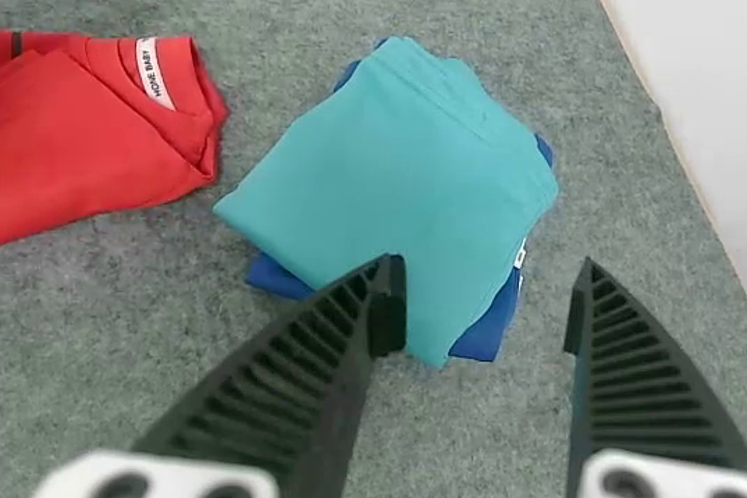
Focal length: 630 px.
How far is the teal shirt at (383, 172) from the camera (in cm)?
34.2
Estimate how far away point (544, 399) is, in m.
0.39
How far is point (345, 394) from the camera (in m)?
0.10
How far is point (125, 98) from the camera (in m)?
0.34
